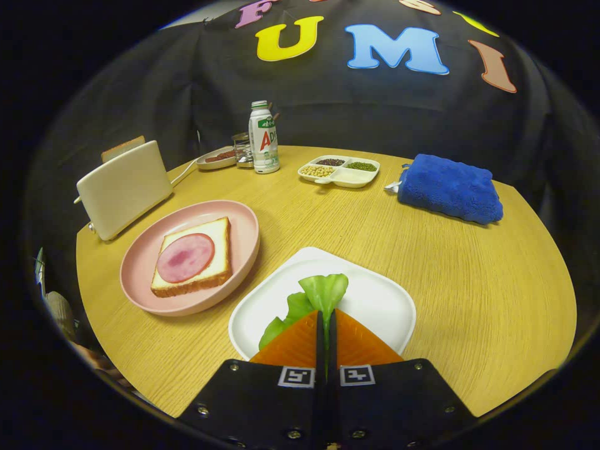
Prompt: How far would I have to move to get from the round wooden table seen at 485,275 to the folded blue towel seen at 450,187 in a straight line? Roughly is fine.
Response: 17 centimeters

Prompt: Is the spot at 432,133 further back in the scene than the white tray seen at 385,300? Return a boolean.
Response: true

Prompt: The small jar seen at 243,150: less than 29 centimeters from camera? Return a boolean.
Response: false

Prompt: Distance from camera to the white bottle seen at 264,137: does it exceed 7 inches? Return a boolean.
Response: true

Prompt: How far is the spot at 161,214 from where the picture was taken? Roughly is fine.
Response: 38 centimeters

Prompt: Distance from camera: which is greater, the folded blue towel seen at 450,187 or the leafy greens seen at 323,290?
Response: the folded blue towel

